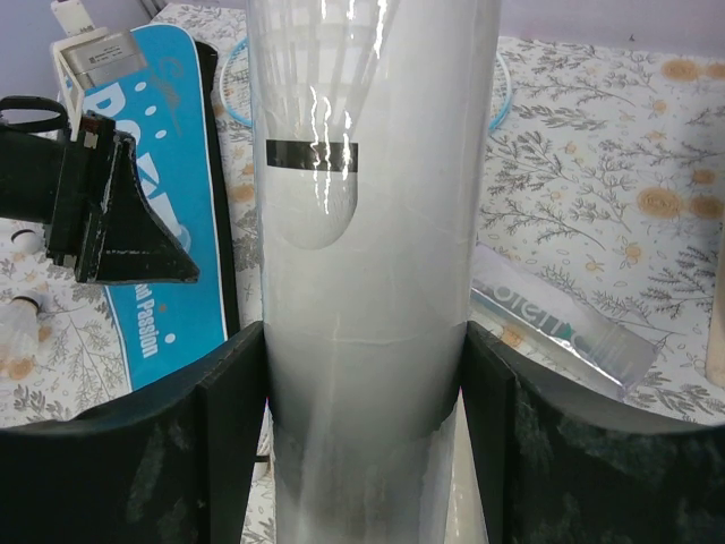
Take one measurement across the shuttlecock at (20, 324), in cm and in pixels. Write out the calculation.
Physical size ≈ 9.1 cm
Opposite edges: (20, 295), (20, 377)
Size in the image = 377 − 295 = 82 px
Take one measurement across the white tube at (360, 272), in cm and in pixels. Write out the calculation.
Physical size ≈ 5.4 cm
Opposite edges: (263, 272), (468, 272)
Size in the image = 468 − 263 = 205 px
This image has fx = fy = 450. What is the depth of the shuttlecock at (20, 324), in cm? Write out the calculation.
Depth = focal length × physical size / size in the image = 450 × 9.1 / 82 = 49.9 cm
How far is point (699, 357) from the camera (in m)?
0.36
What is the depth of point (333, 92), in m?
0.09
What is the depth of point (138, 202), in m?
0.29
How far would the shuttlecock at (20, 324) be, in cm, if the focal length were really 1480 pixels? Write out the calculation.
Depth = focal length × physical size / size in the image = 1480 × 9.1 / 82 = 164.2 cm
